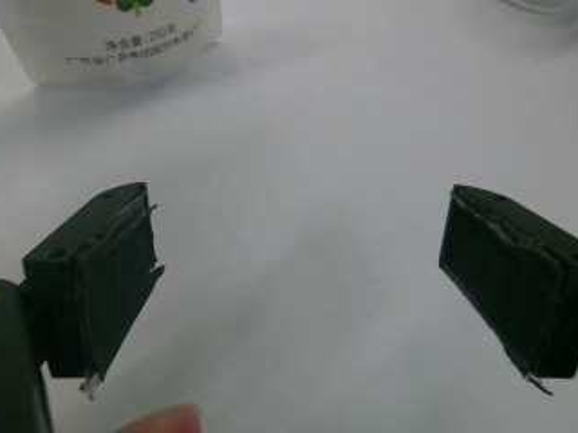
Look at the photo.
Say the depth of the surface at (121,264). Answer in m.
Approximately 0.083 m.
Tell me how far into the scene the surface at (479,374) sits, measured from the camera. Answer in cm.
Approximately 15.0 cm.
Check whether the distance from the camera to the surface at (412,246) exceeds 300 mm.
No.
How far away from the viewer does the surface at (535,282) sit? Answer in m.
Approximately 0.075 m.
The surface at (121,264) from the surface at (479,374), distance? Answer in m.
Approximately 0.136 m.
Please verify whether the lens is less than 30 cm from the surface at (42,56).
Yes.
